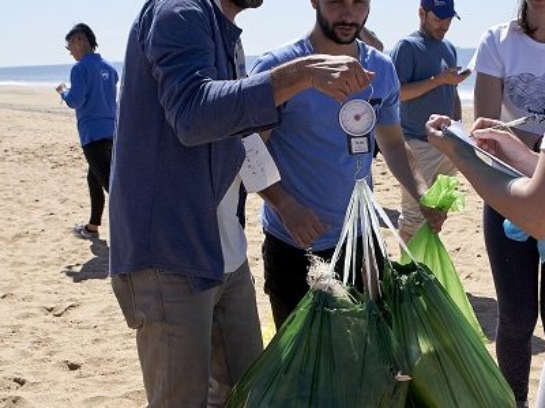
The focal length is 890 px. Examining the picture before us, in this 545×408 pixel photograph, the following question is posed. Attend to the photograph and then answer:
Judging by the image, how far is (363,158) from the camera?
2.88 m

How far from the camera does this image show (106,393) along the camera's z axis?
4.21 m

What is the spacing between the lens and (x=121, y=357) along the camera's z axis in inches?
186

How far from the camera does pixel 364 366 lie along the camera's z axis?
2000mm

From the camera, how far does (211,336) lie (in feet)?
8.83

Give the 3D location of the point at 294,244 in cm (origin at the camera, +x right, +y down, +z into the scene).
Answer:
(8, 14, 305)

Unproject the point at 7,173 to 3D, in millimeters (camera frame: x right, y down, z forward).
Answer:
(-3333, -390, 11862)

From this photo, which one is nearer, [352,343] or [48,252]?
[352,343]

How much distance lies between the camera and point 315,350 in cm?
205

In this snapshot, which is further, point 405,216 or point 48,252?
point 48,252

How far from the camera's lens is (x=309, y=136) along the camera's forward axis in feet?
9.91

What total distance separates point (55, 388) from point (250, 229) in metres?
3.64

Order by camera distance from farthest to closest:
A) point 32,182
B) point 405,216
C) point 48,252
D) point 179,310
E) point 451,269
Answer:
1. point 32,182
2. point 48,252
3. point 405,216
4. point 451,269
5. point 179,310

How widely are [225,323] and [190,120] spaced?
0.87 metres

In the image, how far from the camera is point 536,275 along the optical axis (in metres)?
3.12

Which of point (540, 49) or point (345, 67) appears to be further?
point (540, 49)

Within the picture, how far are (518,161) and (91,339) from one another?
351cm

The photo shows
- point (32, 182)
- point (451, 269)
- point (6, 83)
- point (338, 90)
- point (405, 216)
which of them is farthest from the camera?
point (6, 83)

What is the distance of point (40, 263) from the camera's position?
6973mm

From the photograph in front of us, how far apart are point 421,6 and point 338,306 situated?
14.2 ft

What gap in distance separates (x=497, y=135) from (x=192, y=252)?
32.4 inches

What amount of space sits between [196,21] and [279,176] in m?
0.86

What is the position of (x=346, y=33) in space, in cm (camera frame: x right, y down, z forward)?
(25, -57, 295)
